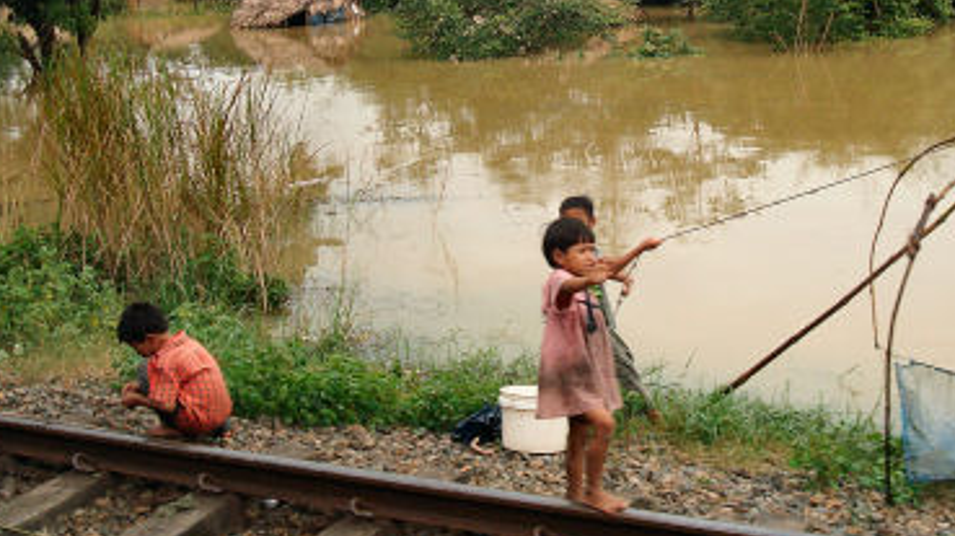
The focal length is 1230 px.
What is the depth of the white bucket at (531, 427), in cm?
536.7
